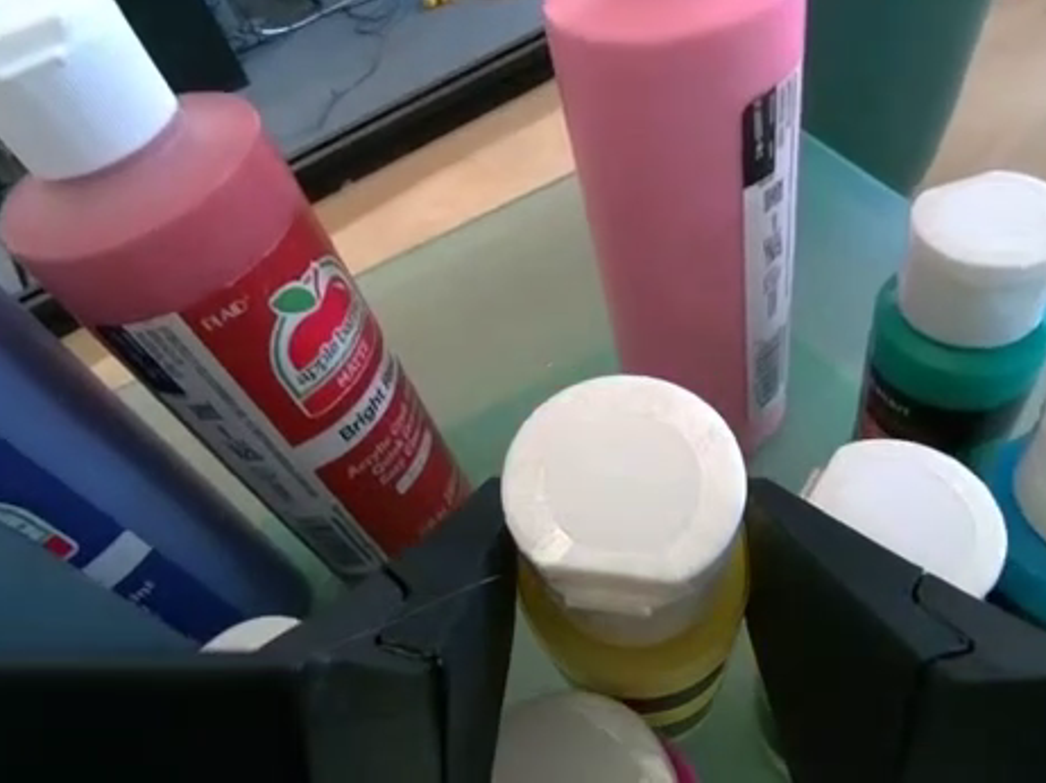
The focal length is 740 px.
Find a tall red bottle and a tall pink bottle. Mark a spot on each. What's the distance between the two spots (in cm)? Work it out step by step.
Tall red bottle: pixel (159, 227), depth: about 11.9 cm
Tall pink bottle: pixel (673, 37), depth: about 12.3 cm
Difference across the image: about 9.1 cm
Depth difference = 12.3 - 11.9 = 0.4 cm
Total distance = sqrt(difference across the image^2 + depth difference^2) = sqrt(9.1^2 + 0.4^2) = 9.1 cm
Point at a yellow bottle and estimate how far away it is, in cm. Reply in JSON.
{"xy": [623, 487], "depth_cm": 8.1}
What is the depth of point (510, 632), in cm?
9.1
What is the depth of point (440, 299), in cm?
29.7
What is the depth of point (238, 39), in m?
2.60
